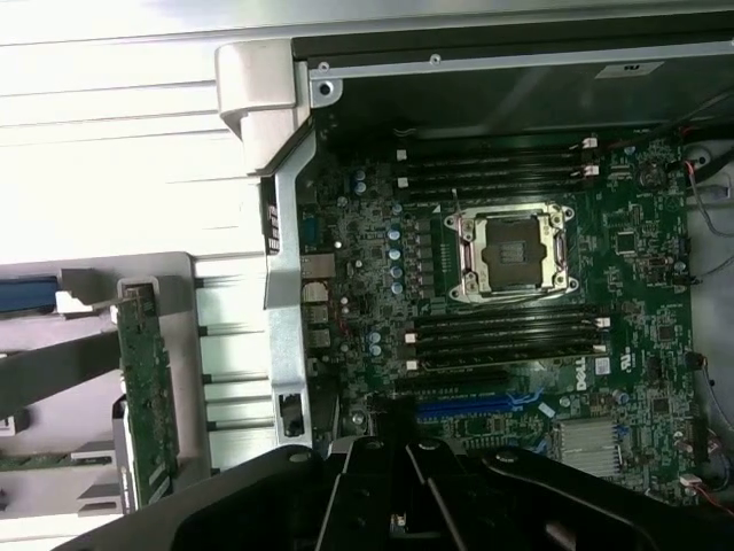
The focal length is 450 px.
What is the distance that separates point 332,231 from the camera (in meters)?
0.350

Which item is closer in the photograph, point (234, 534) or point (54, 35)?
point (234, 534)

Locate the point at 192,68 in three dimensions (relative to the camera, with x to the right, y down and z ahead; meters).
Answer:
(-0.140, -0.171, 0.360)

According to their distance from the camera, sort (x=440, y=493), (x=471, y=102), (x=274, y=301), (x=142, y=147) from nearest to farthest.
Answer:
(x=440, y=493)
(x=274, y=301)
(x=471, y=102)
(x=142, y=147)

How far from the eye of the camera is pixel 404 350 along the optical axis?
1.158ft

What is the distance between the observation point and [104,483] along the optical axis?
0.364 meters

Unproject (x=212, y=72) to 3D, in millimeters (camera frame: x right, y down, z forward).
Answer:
(-123, -167, 360)

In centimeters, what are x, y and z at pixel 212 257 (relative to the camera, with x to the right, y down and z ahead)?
(-12.5, -1.9, 36.7)

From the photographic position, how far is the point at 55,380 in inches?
10.99

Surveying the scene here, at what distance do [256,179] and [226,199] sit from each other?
161 mm

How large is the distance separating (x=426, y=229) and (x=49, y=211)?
12.04 inches

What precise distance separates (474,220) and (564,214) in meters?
0.072

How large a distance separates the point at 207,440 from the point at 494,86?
13.17 inches

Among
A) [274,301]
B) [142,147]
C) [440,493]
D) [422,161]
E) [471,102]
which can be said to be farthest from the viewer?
[142,147]

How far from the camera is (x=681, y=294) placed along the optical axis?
1.170 ft

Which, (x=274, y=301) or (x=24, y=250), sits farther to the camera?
(x=24, y=250)

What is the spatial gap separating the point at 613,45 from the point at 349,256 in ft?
0.700

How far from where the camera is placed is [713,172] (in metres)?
0.368

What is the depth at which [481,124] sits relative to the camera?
12.91 inches

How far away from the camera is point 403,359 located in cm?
35.4

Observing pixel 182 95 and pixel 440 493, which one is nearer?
pixel 440 493

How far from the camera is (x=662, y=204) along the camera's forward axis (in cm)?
35.4

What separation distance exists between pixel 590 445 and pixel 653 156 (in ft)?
0.767
